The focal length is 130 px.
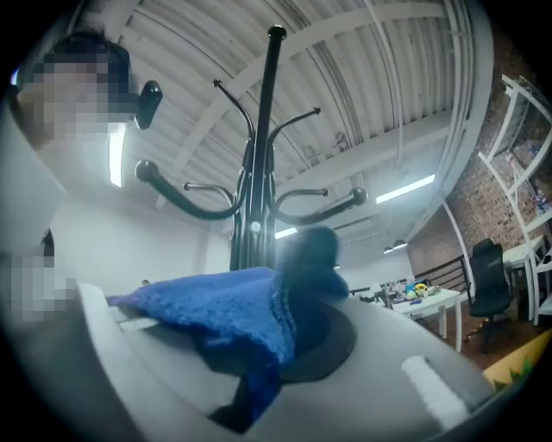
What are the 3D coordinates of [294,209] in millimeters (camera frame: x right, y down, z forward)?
(390, -209, 3204)

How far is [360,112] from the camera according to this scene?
123.5cm

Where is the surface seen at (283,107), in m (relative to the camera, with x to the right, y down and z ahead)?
(0.052, -1.270, 1.243)

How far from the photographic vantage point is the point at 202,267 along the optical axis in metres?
2.717

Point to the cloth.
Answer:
(219, 311)

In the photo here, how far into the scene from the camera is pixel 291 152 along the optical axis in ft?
5.954

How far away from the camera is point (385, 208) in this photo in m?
2.725

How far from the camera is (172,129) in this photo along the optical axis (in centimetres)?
125.3

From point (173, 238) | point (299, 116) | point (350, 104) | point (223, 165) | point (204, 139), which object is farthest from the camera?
point (173, 238)

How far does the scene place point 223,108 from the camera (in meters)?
0.995

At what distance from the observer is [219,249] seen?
319.6 cm

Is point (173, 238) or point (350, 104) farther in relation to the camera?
point (173, 238)

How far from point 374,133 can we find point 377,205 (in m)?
1.991

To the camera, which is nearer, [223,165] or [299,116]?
[299,116]

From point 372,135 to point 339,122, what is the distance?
60.0cm

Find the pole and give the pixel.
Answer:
(260, 154)

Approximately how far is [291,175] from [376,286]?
2466 mm

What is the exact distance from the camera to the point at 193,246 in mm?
2725

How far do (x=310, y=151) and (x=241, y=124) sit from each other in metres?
1.047
